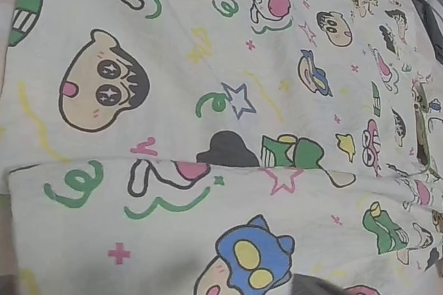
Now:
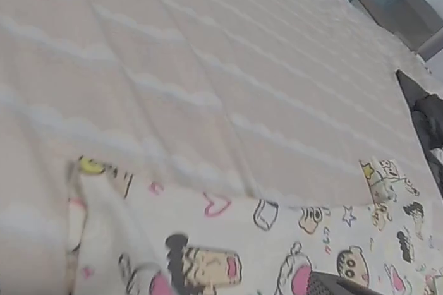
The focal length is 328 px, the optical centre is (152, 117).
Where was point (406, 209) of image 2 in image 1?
[387, 12]
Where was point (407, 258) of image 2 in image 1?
[392, 49]
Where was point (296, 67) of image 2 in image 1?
out of view
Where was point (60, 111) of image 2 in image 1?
out of view
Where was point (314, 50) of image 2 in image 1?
out of view
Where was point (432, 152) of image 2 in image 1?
out of view
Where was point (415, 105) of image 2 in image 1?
out of view
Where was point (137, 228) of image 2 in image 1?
out of view
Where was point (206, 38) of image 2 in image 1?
out of view
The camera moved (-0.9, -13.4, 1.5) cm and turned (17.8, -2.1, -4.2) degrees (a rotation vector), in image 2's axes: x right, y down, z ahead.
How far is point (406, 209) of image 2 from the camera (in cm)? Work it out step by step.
Same point in image 1: (387, 12)
Lens distortion: too large to triangulate
Estimated depth ≈ 39.7 cm
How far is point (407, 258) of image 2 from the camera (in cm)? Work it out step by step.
Same point in image 1: (392, 49)
Lens distortion: too large to triangulate
Estimated depth ≈ 33.4 cm
